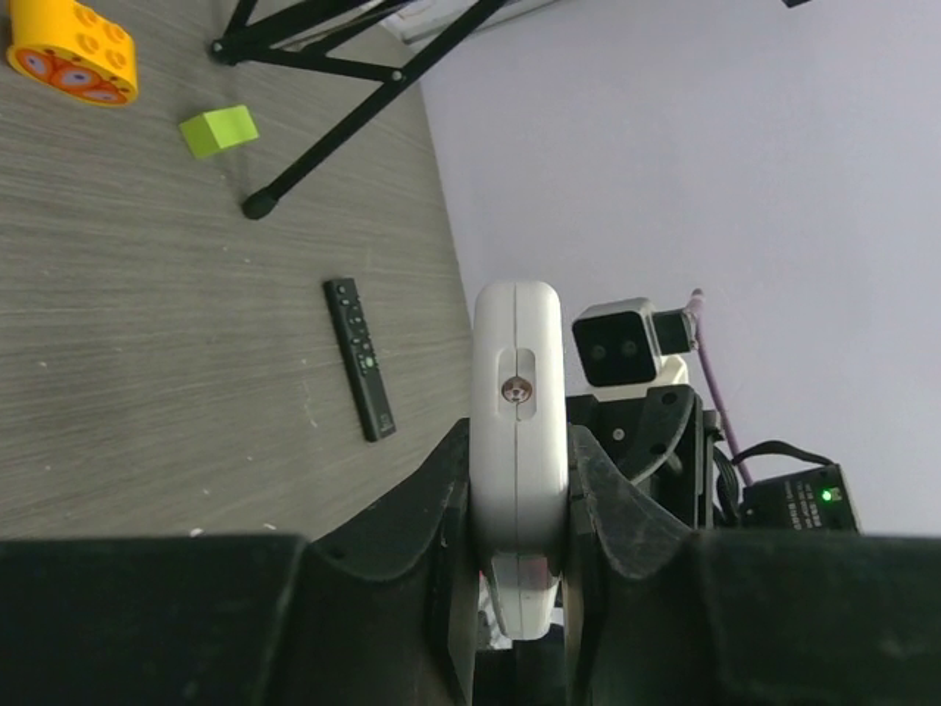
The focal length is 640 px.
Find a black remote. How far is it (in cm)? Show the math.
Pixel: (340, 287)
Endpoints: (338, 279), (381, 437)
Size in pixels = sqrt((381 - 338)^2 + (437 - 279)^2) = 164 px
Physical size: about 14.9 cm
Depth = focal length * physical size / size in pixels = 640 * 14.9 / 164 = 58.1 cm
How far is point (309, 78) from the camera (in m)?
0.61
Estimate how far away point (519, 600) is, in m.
0.12
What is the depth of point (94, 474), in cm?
33.6
